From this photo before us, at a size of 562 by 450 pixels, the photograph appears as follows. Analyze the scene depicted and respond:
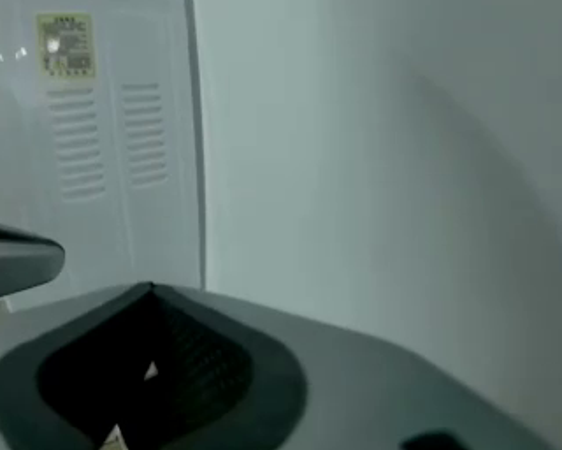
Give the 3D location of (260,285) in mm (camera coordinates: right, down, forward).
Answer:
(-21, 69, 316)

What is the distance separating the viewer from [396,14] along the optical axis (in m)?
0.140

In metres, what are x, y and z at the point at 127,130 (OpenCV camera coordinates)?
(-0.157, -0.097, 0.235)

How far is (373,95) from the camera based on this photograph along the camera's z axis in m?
0.172

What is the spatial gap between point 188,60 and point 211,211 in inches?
7.79

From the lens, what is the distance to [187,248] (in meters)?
0.359

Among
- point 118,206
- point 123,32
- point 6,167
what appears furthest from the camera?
point 118,206

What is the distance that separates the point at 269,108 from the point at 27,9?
25.4 centimetres

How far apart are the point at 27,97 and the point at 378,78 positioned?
0.292 metres

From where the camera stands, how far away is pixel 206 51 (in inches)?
10.02

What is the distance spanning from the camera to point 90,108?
7.67 inches

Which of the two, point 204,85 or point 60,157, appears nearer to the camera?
point 60,157

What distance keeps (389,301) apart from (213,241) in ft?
0.761

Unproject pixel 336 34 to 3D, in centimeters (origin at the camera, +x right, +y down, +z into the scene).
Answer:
(4.9, -12.8, 16.7)

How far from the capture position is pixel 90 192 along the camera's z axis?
0.228 meters

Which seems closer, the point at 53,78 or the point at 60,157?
the point at 53,78

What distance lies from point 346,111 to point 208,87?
0.570 feet

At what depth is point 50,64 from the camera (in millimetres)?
147

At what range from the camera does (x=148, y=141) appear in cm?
25.9

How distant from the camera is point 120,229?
0.271m

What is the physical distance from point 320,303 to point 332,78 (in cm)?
18.9

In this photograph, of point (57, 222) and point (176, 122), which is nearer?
point (57, 222)

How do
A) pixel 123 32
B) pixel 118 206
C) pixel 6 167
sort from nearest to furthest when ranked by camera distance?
1. pixel 6 167
2. pixel 123 32
3. pixel 118 206
